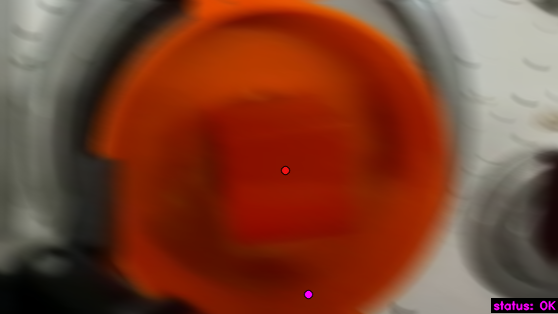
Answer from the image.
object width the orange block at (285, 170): 3.4cm
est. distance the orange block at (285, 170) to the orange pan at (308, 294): 3.9cm
